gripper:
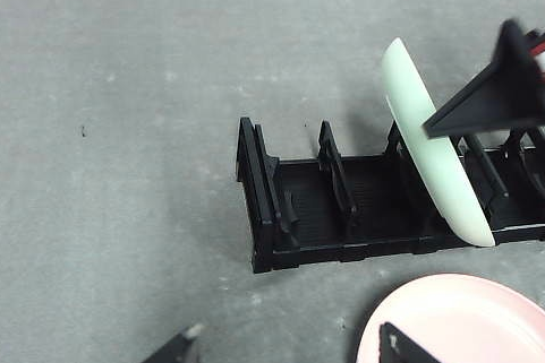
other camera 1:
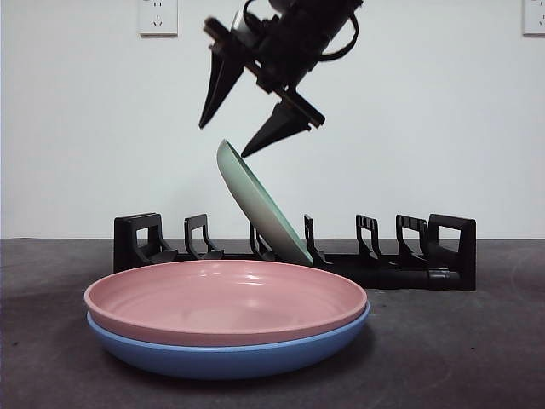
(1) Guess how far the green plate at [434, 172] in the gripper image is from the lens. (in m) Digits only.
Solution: 0.376
